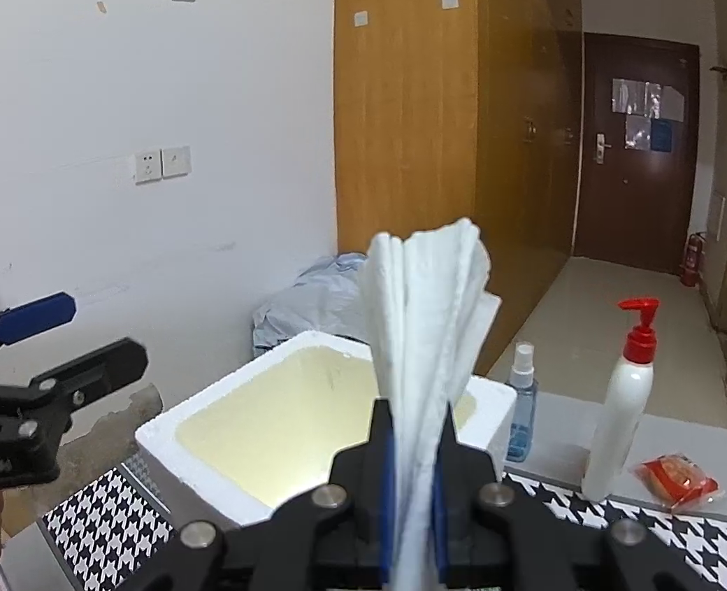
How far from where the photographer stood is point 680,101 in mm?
2511

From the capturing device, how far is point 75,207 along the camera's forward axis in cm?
87.5

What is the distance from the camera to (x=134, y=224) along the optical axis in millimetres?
1030

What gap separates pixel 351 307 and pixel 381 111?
28.10 inches

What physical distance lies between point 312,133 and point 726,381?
225.0 centimetres

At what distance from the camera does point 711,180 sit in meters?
2.540

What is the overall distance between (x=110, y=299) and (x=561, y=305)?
2489 millimetres

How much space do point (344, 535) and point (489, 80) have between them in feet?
4.968

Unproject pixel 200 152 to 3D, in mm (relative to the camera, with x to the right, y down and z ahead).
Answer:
(-485, -415, 1150)

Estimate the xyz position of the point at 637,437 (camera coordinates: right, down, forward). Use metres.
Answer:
(0.313, 0.166, 0.403)

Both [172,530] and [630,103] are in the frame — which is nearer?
[172,530]

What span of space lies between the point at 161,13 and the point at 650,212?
3.635 metres

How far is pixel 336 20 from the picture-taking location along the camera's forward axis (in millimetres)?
1420

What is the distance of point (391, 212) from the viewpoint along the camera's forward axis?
157.4 centimetres

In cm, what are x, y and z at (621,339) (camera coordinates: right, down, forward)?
(144.4, 24.7, 209.0)

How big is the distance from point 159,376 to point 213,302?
11.44 inches

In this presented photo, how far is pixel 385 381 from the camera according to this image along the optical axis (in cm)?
11.1

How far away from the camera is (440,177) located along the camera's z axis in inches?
55.47

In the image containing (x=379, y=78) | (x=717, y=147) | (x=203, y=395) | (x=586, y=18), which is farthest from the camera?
(x=586, y=18)

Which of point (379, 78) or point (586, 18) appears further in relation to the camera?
point (586, 18)

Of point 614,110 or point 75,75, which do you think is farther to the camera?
point 614,110

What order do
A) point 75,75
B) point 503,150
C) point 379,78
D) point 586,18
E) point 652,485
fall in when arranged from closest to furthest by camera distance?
1. point 652,485
2. point 75,75
3. point 379,78
4. point 503,150
5. point 586,18

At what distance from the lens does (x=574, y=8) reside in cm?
246.9
